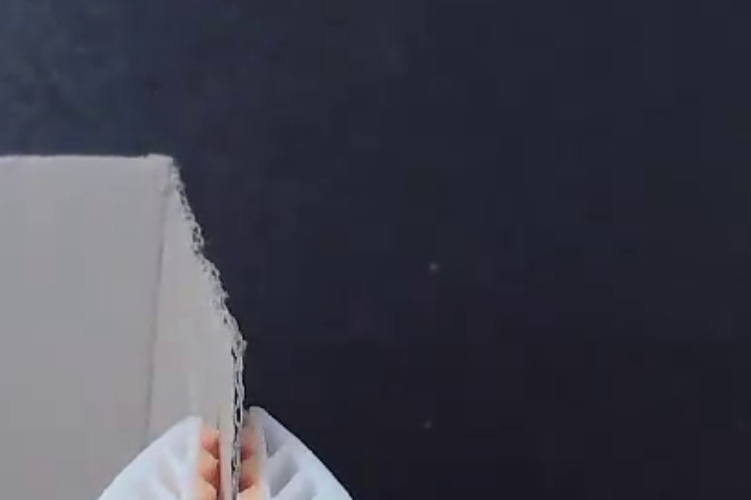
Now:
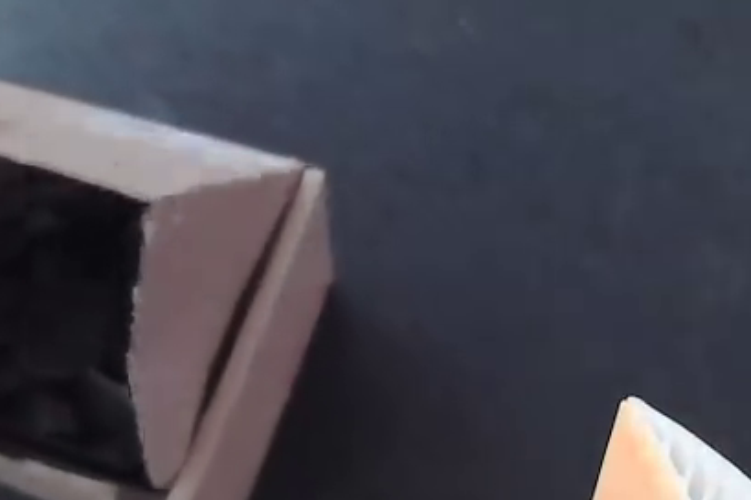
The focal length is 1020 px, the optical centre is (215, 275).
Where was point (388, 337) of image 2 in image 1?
out of view
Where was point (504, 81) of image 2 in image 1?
[508, 354]
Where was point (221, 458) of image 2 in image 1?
out of view
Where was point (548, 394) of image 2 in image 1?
out of view
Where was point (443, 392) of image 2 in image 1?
out of view
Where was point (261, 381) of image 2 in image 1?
out of view
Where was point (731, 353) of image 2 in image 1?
out of view
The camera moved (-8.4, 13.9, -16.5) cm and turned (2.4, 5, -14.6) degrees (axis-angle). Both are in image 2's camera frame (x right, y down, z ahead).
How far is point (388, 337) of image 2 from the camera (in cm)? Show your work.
Same point in image 1: out of view, so can't triangulate
Depth by eye ≈ 39.7 cm
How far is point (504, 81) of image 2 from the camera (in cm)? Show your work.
Same point in image 1: (508, 354)
Lens distortion: too large to triangulate
Depth by eye ≈ 44.1 cm
